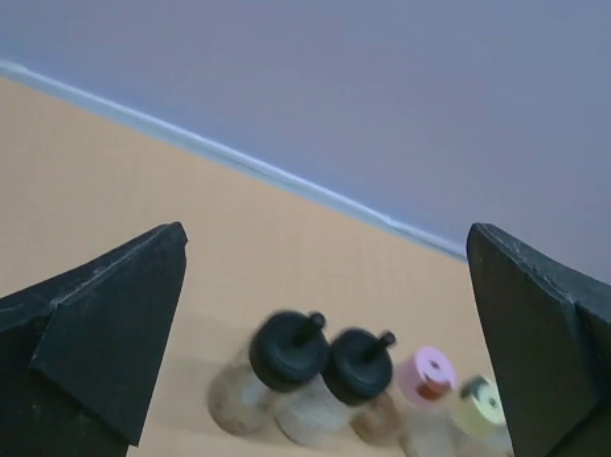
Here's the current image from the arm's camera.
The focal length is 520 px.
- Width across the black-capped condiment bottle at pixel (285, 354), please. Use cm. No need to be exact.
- 5 cm, roughly.
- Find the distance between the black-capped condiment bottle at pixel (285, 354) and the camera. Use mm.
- Approximately 397 mm.
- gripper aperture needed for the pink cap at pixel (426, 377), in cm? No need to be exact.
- Best guess: 5 cm.
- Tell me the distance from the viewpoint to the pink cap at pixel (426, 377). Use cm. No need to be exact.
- 46 cm, roughly.
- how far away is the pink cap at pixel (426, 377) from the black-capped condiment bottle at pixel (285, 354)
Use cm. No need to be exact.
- 14 cm or so.
